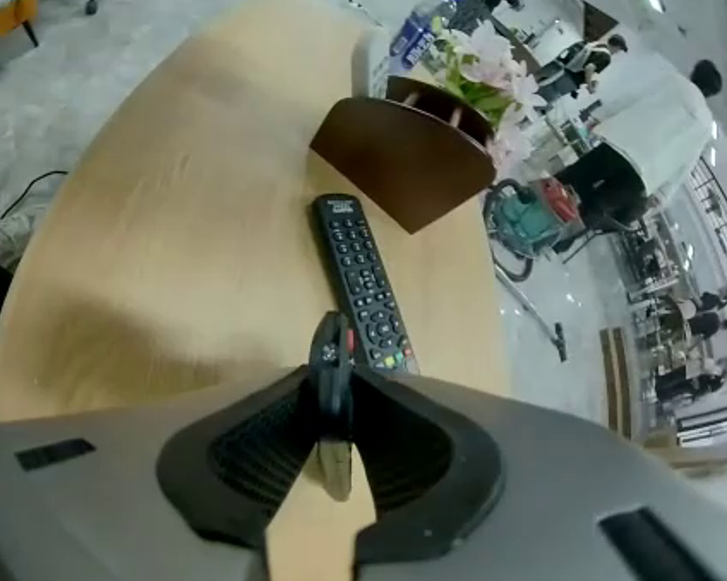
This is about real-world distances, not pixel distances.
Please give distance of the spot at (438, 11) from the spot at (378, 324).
0.520 m

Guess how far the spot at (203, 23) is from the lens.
0.664 m

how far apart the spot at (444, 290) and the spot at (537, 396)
1.436 m

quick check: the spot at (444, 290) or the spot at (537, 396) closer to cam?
the spot at (444, 290)

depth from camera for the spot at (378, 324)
0.212 m

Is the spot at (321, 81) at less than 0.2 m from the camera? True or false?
false

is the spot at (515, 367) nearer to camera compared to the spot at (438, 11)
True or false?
false

